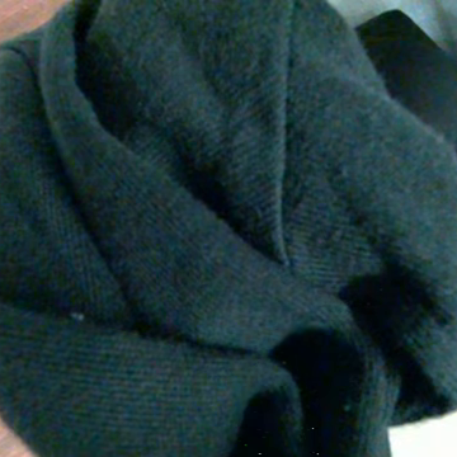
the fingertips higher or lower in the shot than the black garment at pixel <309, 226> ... lower
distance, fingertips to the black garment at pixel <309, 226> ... 4.3 centimeters
